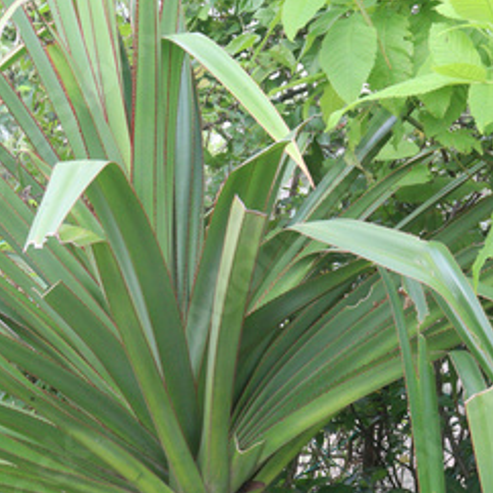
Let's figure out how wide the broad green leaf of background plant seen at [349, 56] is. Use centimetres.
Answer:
7.9 centimetres
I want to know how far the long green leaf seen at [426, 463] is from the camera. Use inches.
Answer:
65.9 inches
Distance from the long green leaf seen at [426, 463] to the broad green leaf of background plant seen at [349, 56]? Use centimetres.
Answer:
61.7 centimetres
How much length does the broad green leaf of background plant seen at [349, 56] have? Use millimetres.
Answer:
128 millimetres
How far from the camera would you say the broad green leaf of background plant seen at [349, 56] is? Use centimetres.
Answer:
179.0 centimetres
